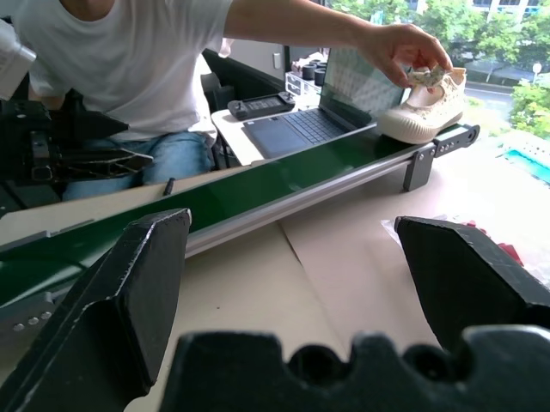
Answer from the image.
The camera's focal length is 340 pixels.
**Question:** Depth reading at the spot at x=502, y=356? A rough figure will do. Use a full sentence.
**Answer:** The spot at x=502, y=356 has a depth from the camera of 0.05 m.

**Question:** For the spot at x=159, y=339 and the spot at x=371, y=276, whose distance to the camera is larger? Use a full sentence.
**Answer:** Between the spot at x=159, y=339 and the spot at x=371, y=276, the more distant from the lens is the spot at x=371, y=276.

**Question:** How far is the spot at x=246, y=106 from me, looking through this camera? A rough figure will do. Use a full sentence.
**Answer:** The camera is separated from the spot at x=246, y=106 by 0.92 m.

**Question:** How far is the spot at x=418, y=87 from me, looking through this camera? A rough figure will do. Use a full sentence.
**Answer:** The spot at x=418, y=87 appears at a camera distance of 0.45 m.

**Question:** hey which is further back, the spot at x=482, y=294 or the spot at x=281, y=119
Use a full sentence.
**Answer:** Seen from the camera, of the spot at x=482, y=294 and the spot at x=281, y=119 the further one is the spot at x=281, y=119.

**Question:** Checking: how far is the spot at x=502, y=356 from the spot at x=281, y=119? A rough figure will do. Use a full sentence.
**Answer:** A string stretched from the spot at x=502, y=356 to the spot at x=281, y=119 would measure 0.82 m.

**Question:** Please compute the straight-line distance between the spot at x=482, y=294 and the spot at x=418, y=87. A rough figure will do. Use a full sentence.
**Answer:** distance from the spot at x=482, y=294 to the spot at x=418, y=87 is roughly 0.45 m

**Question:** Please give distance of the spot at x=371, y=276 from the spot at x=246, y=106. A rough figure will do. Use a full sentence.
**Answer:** Measured point to point, the spot at x=371, y=276 and the spot at x=246, y=106 are 0.70 m apart.

